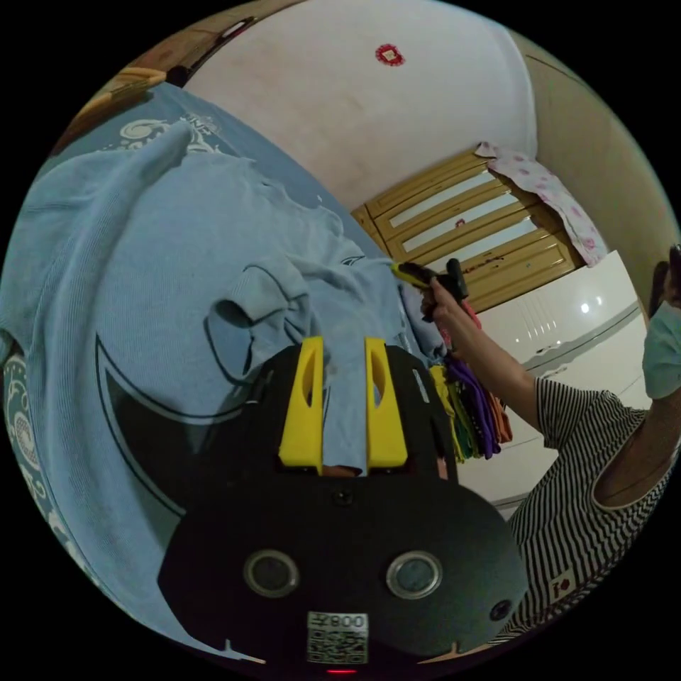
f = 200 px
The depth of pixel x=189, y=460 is 0.101 metres.
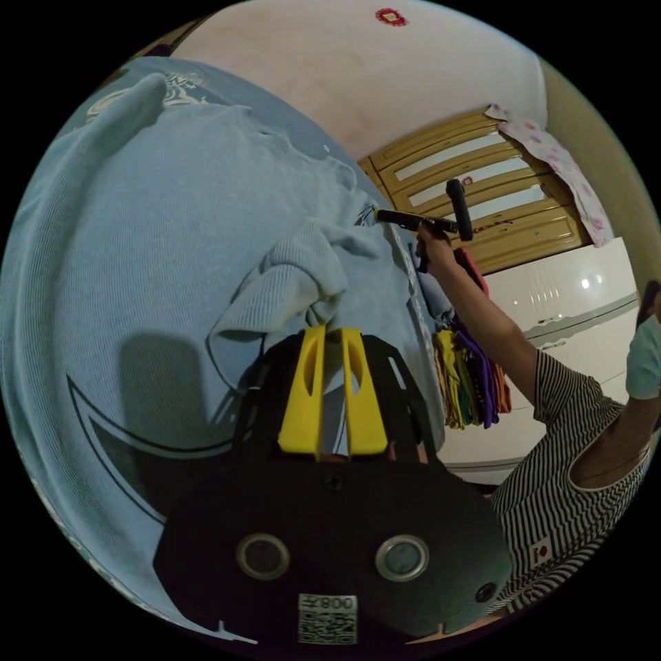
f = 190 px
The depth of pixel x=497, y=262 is 1.070 metres.
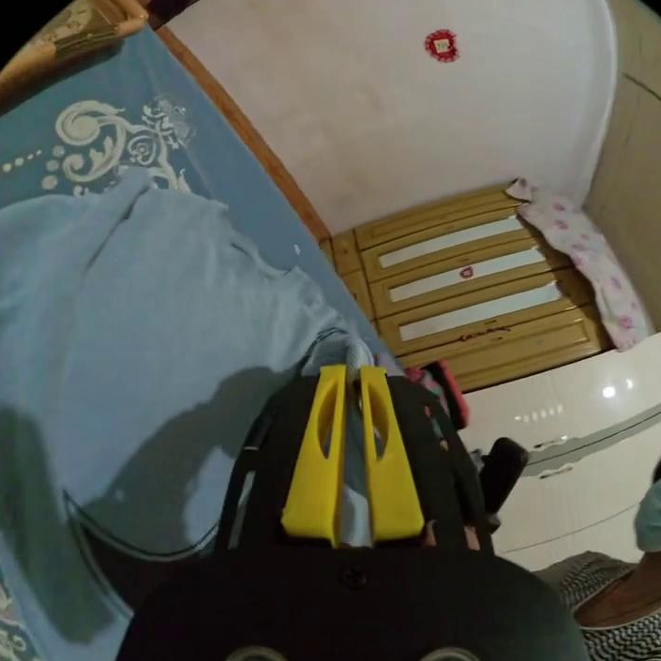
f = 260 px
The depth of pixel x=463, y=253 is 1.865 metres.
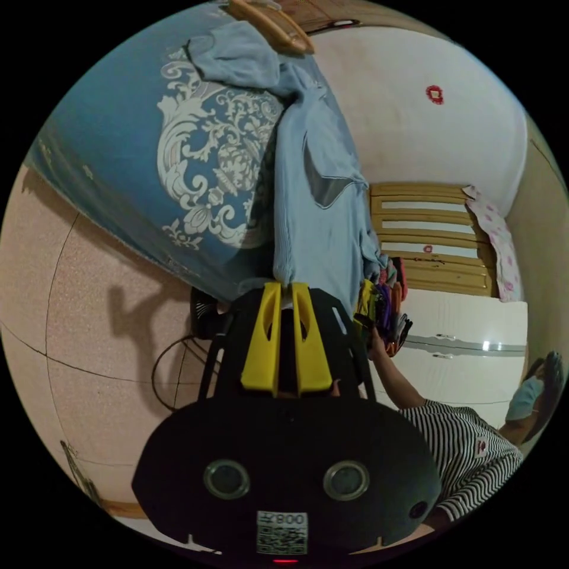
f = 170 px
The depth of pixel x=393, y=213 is 1.785 metres.
